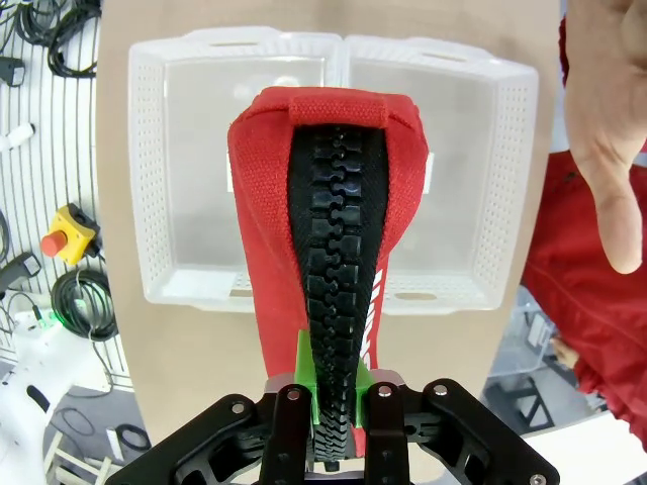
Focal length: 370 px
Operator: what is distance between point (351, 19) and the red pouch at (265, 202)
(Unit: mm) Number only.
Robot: 363
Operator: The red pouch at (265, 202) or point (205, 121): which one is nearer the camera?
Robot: red pouch at (265, 202)
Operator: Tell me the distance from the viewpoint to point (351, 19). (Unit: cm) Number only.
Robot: 35.9
